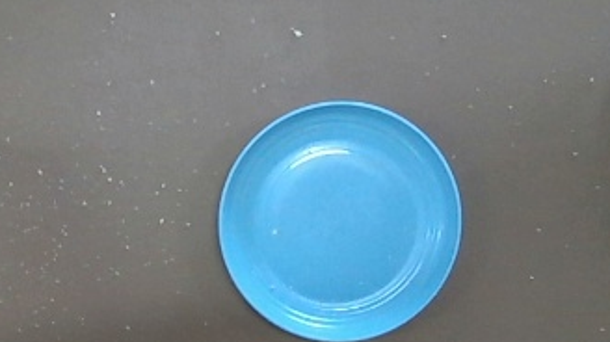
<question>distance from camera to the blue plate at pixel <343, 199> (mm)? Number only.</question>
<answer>602</answer>
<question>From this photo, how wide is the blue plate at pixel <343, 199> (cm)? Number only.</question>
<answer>19.6</answer>
